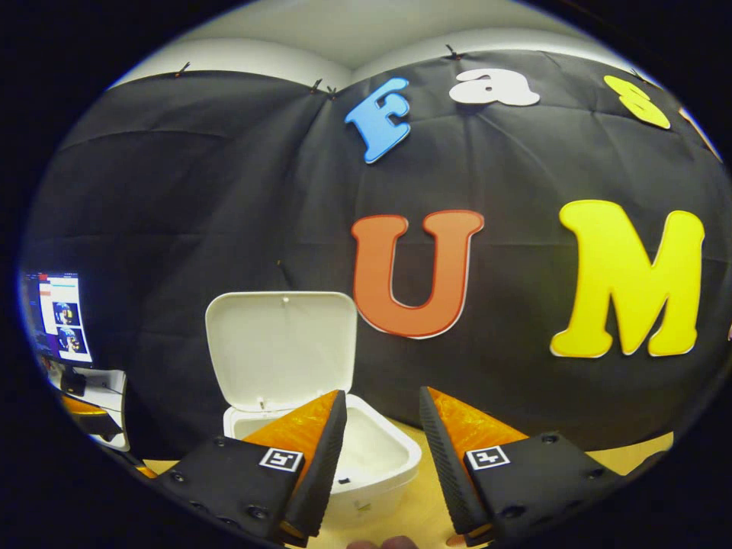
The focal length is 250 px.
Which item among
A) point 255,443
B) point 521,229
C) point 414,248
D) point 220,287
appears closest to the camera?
point 255,443

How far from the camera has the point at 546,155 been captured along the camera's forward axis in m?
0.338

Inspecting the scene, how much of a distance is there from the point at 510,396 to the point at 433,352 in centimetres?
20.5

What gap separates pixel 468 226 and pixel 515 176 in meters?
0.165

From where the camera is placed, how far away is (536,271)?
1.186 feet

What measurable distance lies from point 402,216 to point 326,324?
368 millimetres

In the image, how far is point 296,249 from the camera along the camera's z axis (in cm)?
80.5

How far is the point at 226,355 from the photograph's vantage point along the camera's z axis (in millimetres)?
240

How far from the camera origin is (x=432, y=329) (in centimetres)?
49.2

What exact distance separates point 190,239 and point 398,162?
654mm

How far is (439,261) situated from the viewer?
495 mm

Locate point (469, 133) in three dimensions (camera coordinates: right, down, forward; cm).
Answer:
(23.5, -38.5, 44.9)

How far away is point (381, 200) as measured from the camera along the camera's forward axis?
60.5 centimetres

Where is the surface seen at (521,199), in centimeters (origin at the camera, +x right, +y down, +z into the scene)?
(30.0, -17.1, 38.5)

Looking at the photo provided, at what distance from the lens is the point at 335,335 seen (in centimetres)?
32.1

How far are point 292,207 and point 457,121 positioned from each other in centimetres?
60.6

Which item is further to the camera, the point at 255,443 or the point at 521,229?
the point at 521,229

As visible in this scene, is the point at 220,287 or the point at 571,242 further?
the point at 220,287

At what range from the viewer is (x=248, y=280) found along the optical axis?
64.4cm

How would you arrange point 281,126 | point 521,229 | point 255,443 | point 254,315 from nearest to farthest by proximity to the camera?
point 255,443
point 254,315
point 521,229
point 281,126

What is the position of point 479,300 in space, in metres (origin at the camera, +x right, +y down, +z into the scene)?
(0.221, 0.057, 0.433)

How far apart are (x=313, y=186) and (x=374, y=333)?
1.877ft

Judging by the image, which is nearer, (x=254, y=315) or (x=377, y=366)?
(x=254, y=315)
